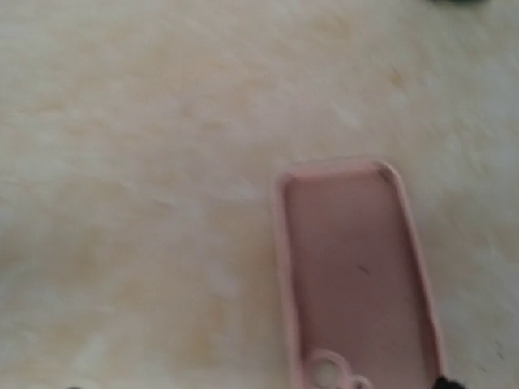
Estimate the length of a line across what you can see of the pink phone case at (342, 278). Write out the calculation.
Actual size: about 8.0 cm
Endpoints: (281, 285), (424, 269)
Apparent size = sqrt((424 - 281)^2 + (285 - 269)^2) = 144 px
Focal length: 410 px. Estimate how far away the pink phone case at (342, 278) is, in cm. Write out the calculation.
Distance = focal length * actual size / apparent size = 410 * 8.0 / 144 = 22.8 cm
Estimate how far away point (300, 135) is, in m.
0.27
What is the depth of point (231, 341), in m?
0.21
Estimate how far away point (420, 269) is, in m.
0.22
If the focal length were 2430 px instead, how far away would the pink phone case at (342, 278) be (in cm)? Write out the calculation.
Distance = focal length * actual size / apparent size = 2430 * 8.0 / 144 = 135.0 cm
